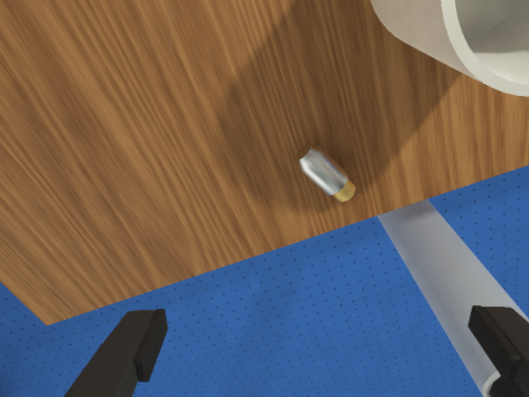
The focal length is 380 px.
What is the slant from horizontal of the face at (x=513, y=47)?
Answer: 89°
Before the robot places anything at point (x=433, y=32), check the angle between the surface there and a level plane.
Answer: 89°
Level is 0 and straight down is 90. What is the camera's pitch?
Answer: 58°
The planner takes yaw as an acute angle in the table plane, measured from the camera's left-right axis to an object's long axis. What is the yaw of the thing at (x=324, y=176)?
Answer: 45°
